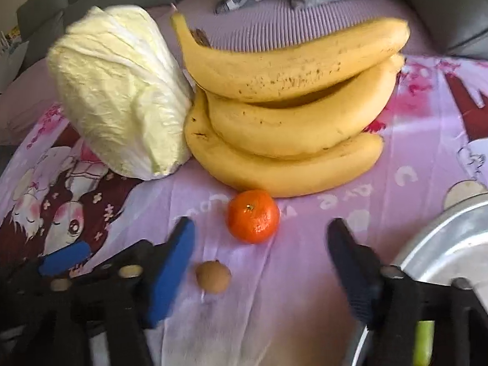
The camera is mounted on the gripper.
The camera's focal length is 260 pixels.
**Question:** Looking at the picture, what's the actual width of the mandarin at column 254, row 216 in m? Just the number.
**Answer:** 0.039

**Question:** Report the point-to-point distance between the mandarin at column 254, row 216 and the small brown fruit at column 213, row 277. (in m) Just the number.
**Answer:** 0.052

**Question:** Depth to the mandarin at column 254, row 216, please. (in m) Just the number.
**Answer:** 0.175

